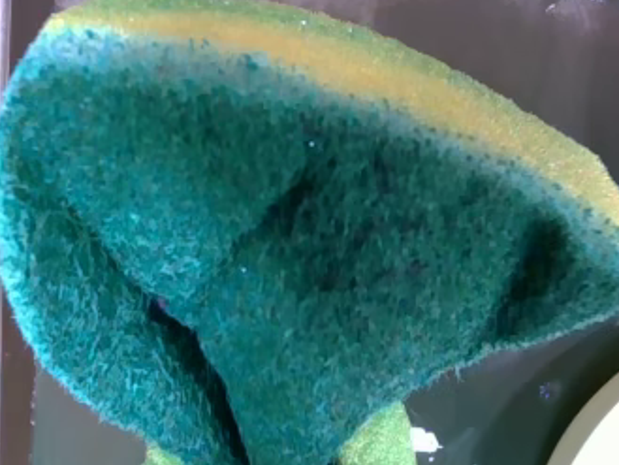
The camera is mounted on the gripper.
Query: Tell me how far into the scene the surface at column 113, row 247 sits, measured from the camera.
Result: Approximately 0.069 metres
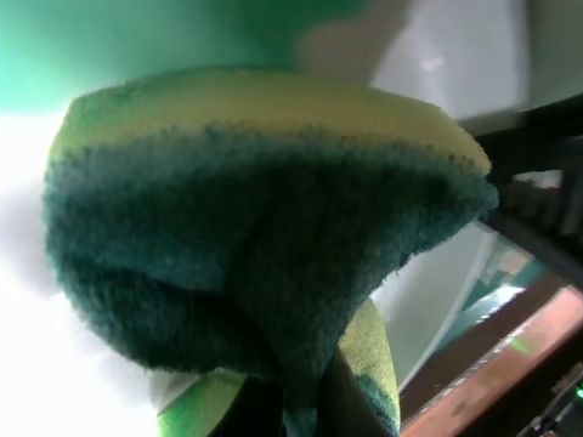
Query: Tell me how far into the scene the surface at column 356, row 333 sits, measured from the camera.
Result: Approximately 0.104 metres
